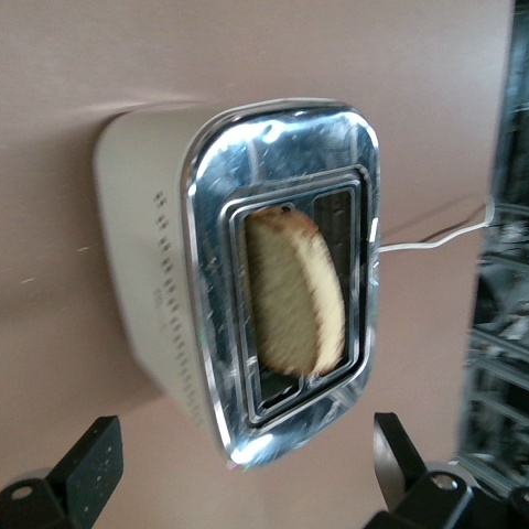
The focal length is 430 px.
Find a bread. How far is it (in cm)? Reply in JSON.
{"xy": [292, 292], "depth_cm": 24.6}
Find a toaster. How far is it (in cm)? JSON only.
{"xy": [159, 277], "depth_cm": 27.3}
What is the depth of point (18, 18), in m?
0.293
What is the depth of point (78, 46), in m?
0.320
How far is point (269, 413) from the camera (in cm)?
29.3
